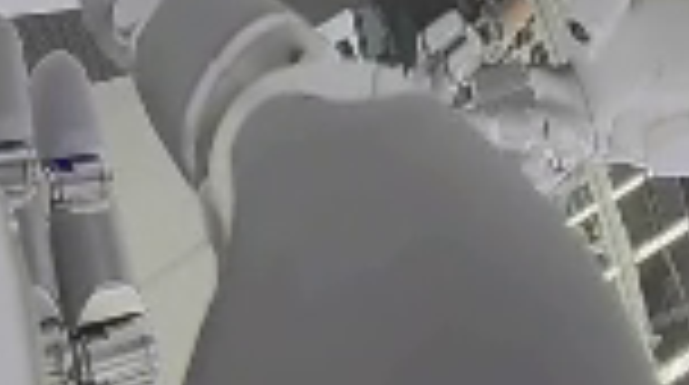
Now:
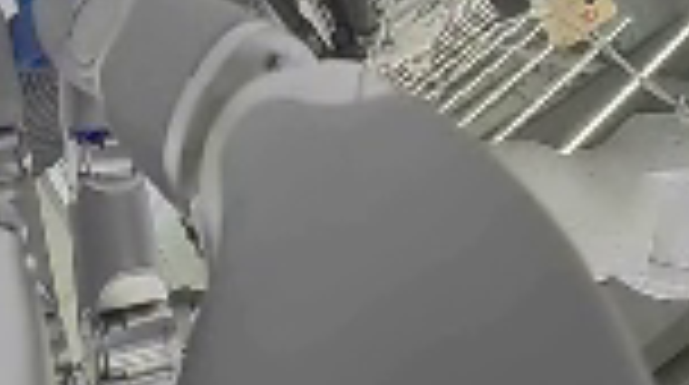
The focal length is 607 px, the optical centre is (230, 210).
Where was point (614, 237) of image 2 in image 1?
out of view
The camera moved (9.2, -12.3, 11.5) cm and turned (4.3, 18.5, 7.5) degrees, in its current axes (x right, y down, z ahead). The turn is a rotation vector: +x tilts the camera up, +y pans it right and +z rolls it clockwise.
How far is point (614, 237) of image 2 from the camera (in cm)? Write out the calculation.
In image 1: out of view, so can't triangulate
Depth ≈ 38.8 cm
